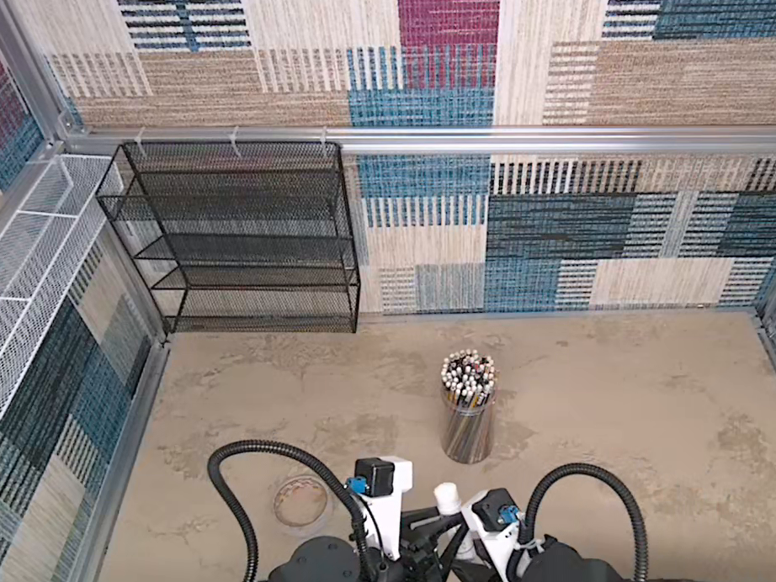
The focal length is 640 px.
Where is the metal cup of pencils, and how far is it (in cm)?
(468, 377), 89.0 cm
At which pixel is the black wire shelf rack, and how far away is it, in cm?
(223, 237), 111.5 cm
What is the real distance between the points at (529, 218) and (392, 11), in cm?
40.0
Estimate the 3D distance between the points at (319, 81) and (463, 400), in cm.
49.5
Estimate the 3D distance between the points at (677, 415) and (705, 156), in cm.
42.2
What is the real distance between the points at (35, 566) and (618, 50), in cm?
107.7
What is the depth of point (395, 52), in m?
0.87
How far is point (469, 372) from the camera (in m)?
0.89
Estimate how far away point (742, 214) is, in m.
1.10
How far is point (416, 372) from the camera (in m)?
1.14
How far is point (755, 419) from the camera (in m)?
1.07
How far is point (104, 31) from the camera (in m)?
0.84
